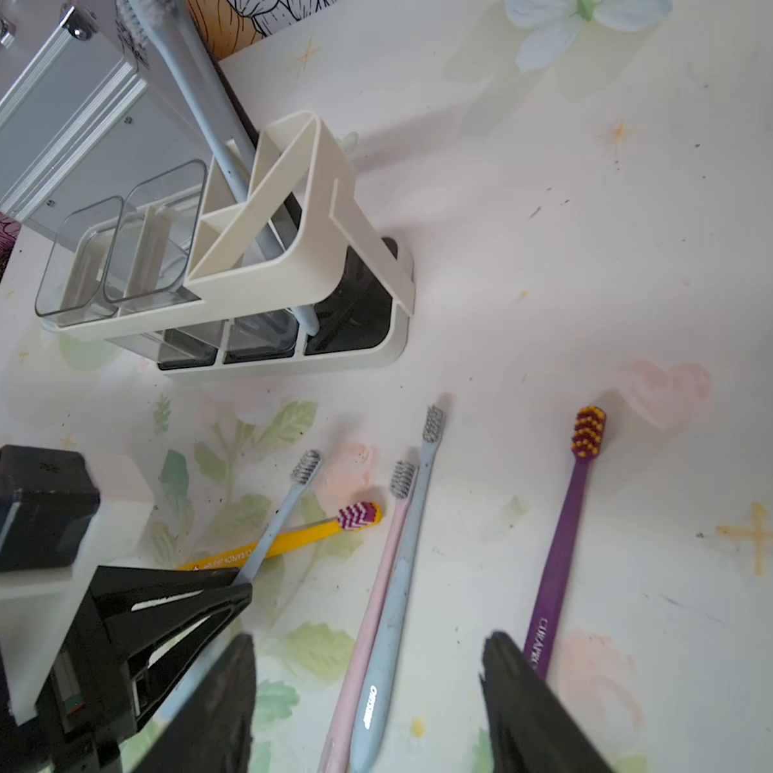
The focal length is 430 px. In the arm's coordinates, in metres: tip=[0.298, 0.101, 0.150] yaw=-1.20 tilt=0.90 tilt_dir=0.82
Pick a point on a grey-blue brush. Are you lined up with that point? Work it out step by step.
Grey-blue brush: pixel (217, 154)
Going straight down, the gripper lands at: (510, 600)
Gap right in the picture ≈ -0.109 m
Gap up in the picture ≈ 0.209 m
Picture right, in the arm's axes = (cos(yaw), sin(yaw)) = (cos(-1.20), sin(-1.20)) = (0.362, -0.932)
Picture up, in the arm's axes = (-sin(yaw), cos(yaw)) = (0.932, 0.362)
Move = gap right × picture right + gap up × picture up = -0.109 × (0.362, -0.932) + 0.209 × (0.932, 0.362) = (0.155, 0.177) m
Goal = tip + move = (0.298, 0.101) + (0.155, 0.177) = (0.453, 0.278) m
Length of the move = √(0.155² + 0.177²) = 0.235 m
Lined up (within 0.02 m)? 0.235 ≥ 0.02, so no
